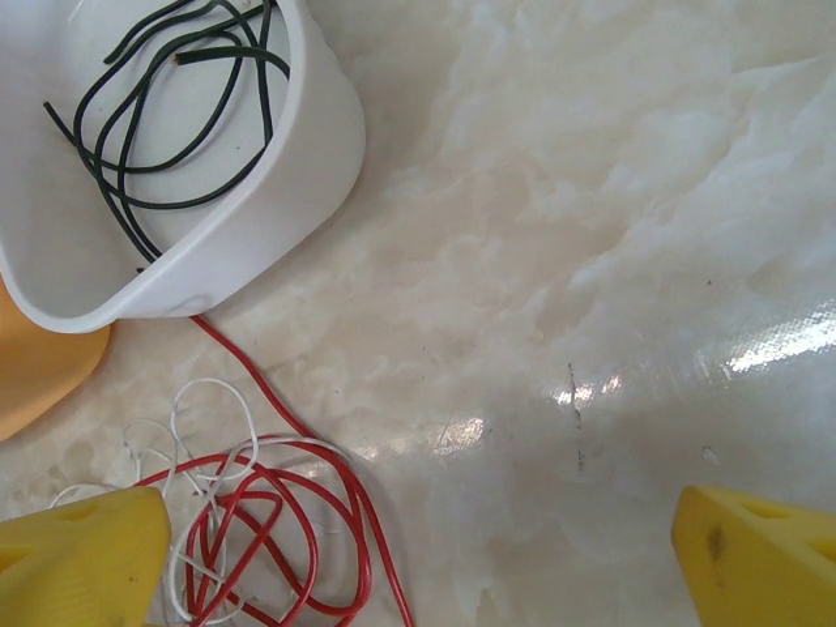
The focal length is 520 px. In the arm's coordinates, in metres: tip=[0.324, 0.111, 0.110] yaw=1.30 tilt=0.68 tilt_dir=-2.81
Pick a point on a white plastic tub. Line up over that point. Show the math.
White plastic tub: pixel (68, 261)
Going straight down, the gripper lands at: (536, 440)
Gap right in the image ≈ -0.197 m
Gap up in the image ≈ 0.075 m
Image right, in the arm's axes = (cos(yaw), sin(yaw)) = (cos(1.30), sin(1.30)) = (0.267, 0.964)
Image up, in the arm's axes = (-sin(yaw), cos(yaw)) = (-0.964, 0.267)
Move = gap right × image right + gap up × image up = -0.197 × (0.267, 0.964) + 0.075 × (-0.964, 0.267) = (-0.125, -0.170) m
New position = tip + move = (0.324, 0.111) + (-0.125, -0.170) = (0.199, -0.059) m
Length of the move = √((-0.125)² + (-0.170)²) = 0.211 m
Lined up before moving (within 0.02 m)? 0.211 ≥ 0.02, so no
